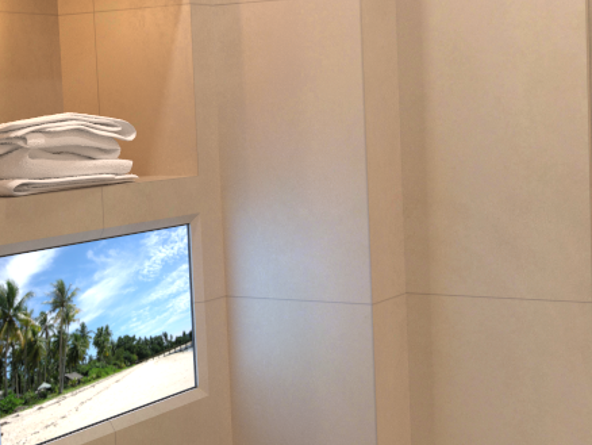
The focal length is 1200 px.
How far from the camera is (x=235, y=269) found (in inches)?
105

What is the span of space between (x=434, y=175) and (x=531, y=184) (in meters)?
0.22

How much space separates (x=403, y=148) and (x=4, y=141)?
2.79 ft

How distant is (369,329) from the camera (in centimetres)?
249

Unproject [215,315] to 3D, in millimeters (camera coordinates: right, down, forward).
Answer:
(-175, 204, 2656)

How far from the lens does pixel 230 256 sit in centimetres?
267

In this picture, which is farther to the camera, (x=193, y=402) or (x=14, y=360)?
(x=193, y=402)

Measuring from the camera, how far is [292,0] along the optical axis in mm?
2510

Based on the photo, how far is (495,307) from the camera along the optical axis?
8.19 feet

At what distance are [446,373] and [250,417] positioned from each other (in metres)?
0.45

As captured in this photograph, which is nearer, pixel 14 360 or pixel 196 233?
pixel 14 360

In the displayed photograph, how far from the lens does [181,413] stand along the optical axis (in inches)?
101

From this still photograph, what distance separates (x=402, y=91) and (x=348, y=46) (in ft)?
0.60

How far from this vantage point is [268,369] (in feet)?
8.67

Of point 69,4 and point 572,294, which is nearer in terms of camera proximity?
point 572,294

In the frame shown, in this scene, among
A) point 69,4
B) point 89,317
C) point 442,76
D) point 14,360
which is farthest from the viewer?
point 69,4

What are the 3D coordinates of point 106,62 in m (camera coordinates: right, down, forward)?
(-0.42, -0.36, 2.70)

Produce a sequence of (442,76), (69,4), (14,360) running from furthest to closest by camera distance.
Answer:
(69,4)
(442,76)
(14,360)

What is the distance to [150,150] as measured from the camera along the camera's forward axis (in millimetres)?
2660

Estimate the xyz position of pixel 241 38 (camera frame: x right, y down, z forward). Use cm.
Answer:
(-12, -40, 259)

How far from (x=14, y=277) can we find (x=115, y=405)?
0.38m

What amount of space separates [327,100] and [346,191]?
0.19 m

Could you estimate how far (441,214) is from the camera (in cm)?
254
